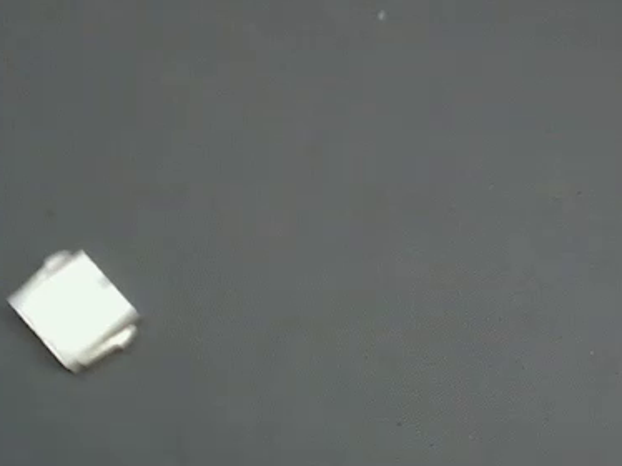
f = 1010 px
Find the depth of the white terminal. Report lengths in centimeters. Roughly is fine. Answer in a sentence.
From the viewpoint of this photo, the white terminal is 28 centimeters away.
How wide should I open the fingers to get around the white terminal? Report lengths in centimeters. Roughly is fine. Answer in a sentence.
The span of the white terminal from edge to edge is 3 centimeters.
